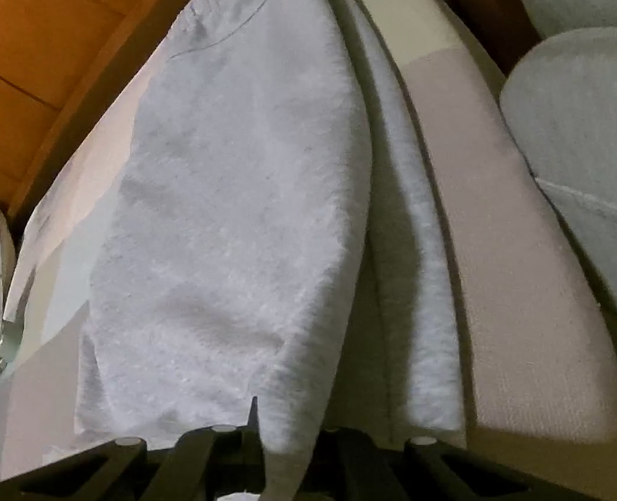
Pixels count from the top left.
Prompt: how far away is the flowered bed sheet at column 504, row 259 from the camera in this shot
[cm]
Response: 13.2 cm

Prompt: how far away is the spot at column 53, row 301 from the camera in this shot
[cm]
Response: 48.4 cm

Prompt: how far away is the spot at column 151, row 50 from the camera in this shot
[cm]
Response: 67.4 cm

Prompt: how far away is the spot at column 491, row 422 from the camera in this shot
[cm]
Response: 11.1 cm

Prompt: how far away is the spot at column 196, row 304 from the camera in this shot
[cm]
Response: 21.5 cm

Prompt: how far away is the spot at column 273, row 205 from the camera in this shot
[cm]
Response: 20.8 cm

